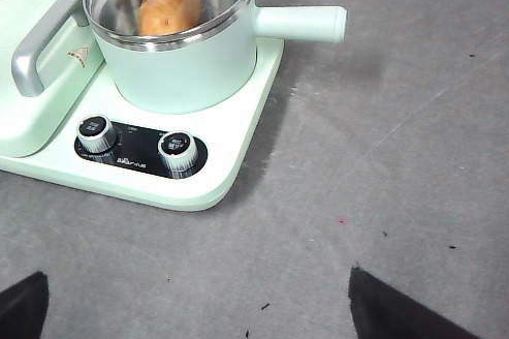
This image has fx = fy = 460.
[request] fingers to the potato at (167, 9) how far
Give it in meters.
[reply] 0.348 meters.
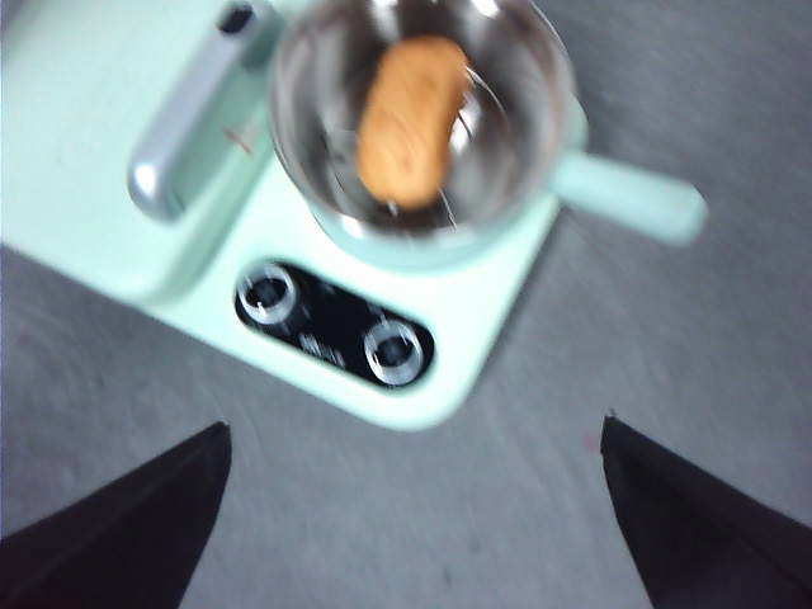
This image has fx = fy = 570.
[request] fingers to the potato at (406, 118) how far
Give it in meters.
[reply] 0.204 meters.
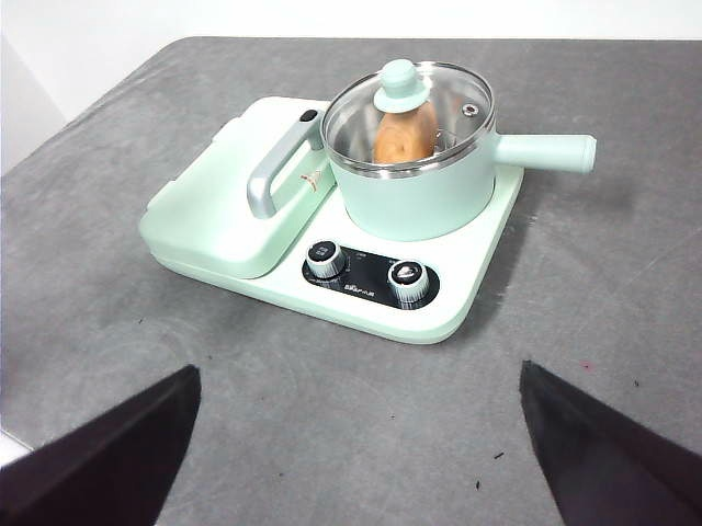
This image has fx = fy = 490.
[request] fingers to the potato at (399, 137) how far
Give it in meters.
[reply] 0.347 meters.
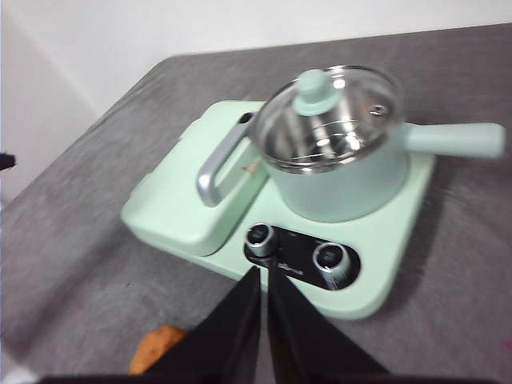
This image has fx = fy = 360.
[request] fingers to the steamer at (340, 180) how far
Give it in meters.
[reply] 0.229 meters.
